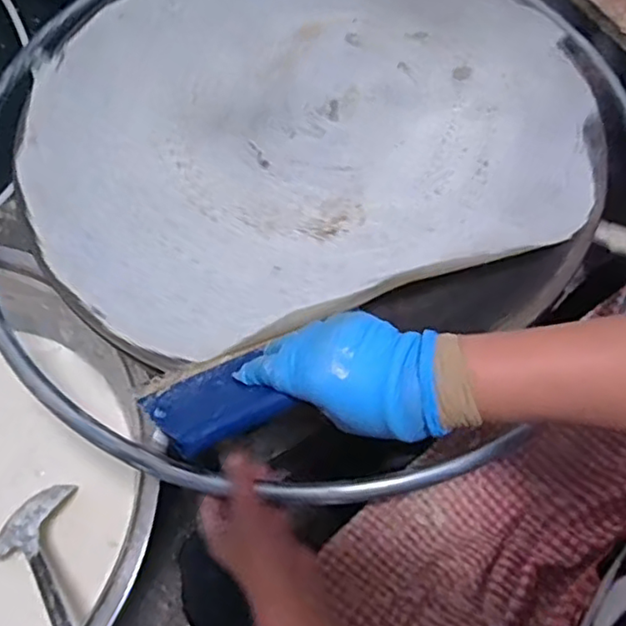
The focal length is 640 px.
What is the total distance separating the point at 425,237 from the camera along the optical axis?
57.8 cm

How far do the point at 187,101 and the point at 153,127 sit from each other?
48 millimetres

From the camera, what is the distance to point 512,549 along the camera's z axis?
58.5cm

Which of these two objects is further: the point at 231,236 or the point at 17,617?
the point at 17,617

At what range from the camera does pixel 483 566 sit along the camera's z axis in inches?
23.06

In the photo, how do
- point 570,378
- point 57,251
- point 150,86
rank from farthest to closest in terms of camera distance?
point 150,86 > point 57,251 > point 570,378

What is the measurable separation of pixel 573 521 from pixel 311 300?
0.929 ft

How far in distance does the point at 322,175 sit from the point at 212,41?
214 mm

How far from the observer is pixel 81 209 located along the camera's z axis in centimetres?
58.8

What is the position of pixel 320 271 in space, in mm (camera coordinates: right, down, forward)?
(6, -39, 564)

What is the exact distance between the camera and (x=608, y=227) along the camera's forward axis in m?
0.63

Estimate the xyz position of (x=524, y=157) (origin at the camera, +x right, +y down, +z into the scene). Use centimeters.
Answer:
(20.4, -15.2, 60.6)

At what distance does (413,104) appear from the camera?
0.65 metres

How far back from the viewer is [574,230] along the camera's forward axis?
1.830 ft

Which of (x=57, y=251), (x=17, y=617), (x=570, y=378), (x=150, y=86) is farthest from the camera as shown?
(x=17, y=617)

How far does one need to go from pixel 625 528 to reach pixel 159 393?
387mm

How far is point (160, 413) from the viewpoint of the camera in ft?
1.55

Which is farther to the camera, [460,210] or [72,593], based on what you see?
[72,593]

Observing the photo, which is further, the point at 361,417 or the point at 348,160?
the point at 348,160

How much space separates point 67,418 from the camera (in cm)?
55.3

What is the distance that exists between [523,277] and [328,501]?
0.825 feet

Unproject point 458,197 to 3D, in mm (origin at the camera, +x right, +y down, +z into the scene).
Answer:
(137, -112, 596)
